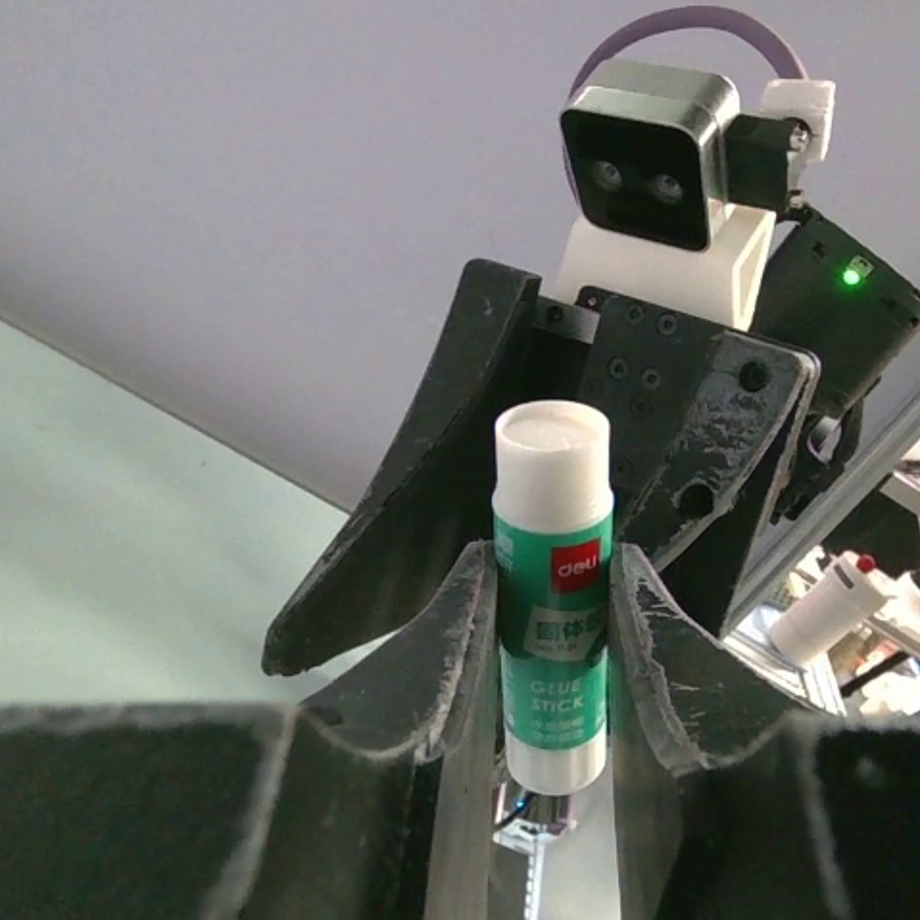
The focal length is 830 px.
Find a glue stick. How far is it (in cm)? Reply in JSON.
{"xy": [550, 498], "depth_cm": 12.7}
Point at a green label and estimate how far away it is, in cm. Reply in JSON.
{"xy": [556, 563], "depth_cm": 13.2}
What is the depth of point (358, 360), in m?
0.853
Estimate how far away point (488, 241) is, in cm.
79.1
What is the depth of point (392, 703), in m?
0.079
